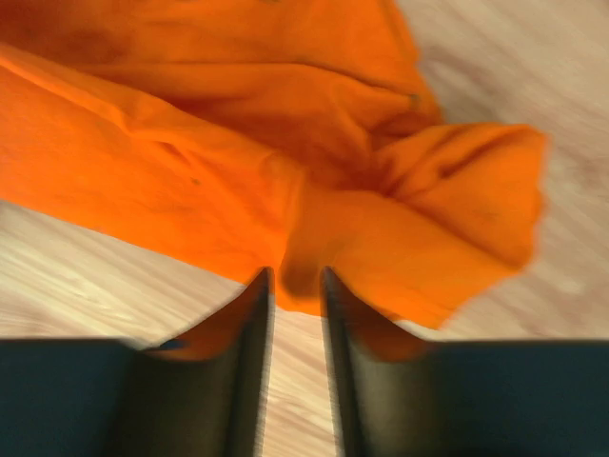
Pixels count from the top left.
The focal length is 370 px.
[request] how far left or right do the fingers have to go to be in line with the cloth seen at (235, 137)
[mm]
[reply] Left: 35 millimeters
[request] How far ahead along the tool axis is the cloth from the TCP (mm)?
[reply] Approx. 89 millimeters
